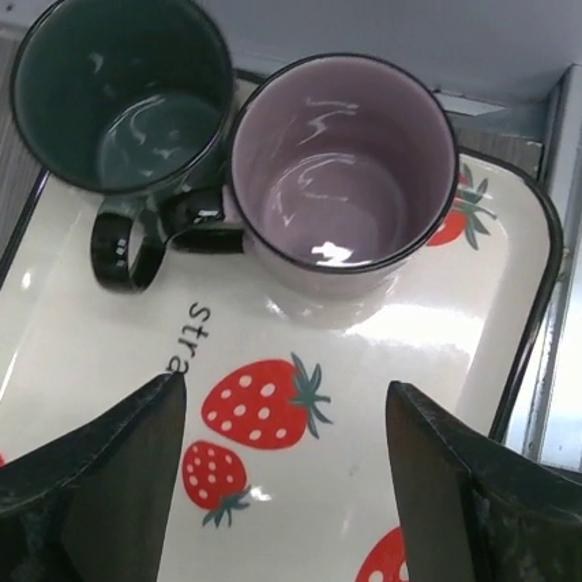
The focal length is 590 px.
Input: Taking min over x of the image's centre point and the dark mug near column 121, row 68, which would be picked, the object or the centre?
Output: the object
Input: To shove the dark mug toward the middle of the image, which side of it do you press on, left or right?
Output: left
